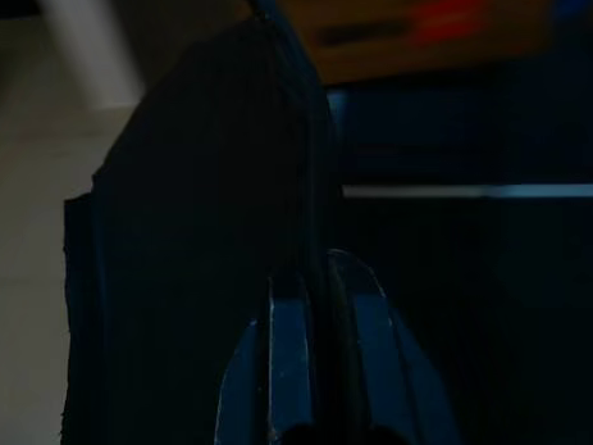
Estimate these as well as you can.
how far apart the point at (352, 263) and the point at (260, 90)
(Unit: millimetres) 59mm.
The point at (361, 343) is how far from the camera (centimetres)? 7.7cm.
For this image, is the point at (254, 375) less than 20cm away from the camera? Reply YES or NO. YES.
